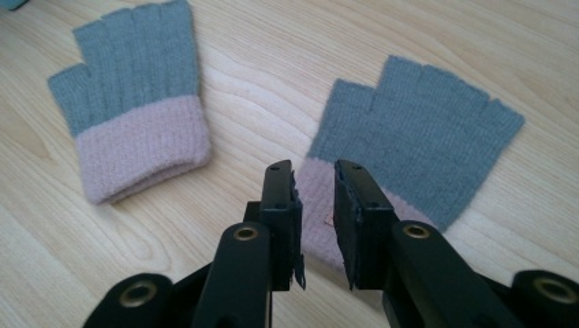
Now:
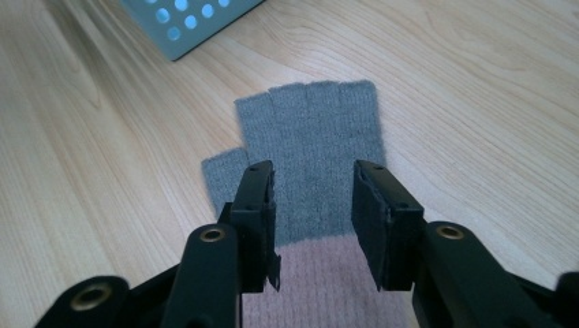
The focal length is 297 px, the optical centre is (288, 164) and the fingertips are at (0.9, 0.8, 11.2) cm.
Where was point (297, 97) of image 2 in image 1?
[124, 19]
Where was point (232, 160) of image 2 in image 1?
[74, 73]
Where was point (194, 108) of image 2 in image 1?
[39, 45]
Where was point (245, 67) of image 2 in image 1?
[82, 7]
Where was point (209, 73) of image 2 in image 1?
[49, 15]
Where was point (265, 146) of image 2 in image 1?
[101, 57]
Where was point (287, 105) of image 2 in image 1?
[117, 26]
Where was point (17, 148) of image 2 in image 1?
out of view
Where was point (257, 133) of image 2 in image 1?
[94, 50]
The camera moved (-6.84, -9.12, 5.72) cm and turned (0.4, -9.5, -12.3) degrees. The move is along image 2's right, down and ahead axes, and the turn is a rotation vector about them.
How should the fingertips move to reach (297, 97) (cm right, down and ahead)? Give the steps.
Same point in image 1: (124, 19)
Lens distortion: small
With the camera's turn undone = (124, 19) rotated by (-0.4, 9.5, 12.3) degrees = (215, 6)
Shift in y = 6 - 97 = -91 px
Pixels from centre = 6 - 164 = -158 px
Depth = (focal length * move down - pixels from centre * move ahead) / shift = (297 * (-9.12) - (-158) * 5.72) / (-91) = (-2708.64 - (-903.76)) / (-91) = -1804.88 / (-91) = 19.8 cm
Right of the camera = (x - centre x) * depth / focal length = (297 - 288) * 19.8 / 297 = 0.6 cm
Down from the camera = (y - centre y) * depth / focal length = (97 - 164) * 19.8 / 297 = -4.5 cm
From the fingertips = (right, down, depth) - fingertips = (0.6, -4.5, 19.8) - (0.9, 0.8, 11.2) = (-0.3, -5.3, 8.6) cm
Between the fingers? no
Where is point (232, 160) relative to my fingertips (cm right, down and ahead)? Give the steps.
Same point in image 1: (74, 73)
Lens distortion: small
With the camera's turn undone = (74, 73) rotated by (-0.4, 9.5, 12.3) degrees = (162, 49)
Shift in y = 49 - 160 = -111 px
Pixels from centre = 49 - 164 = -115 px
Depth = (focal length * move down - pixels from centre * move ahead) / shift = (297 * (-9.12) - (-115) * 5.72) / (-111) = (-2708.64 - (-657.8)) / (-111) = -2050.84 / (-111) = 18.5 cm
Right of the camera = (x - centre x) * depth / focal length = (232 - 288) * 18.5 / 297 = -3.5 cm
Down from the camera = (y - centre y) * depth / focal length = (160 - 164) * 18.5 / 297 = -0.2 cm
From the fingertips = (right, down, depth) - fingertips = (-3.5, -0.2, 18.5) - (0.9, 0.8, 11.2) = (-4.4, -1.0, 7.3) cm
Between the fingers? no
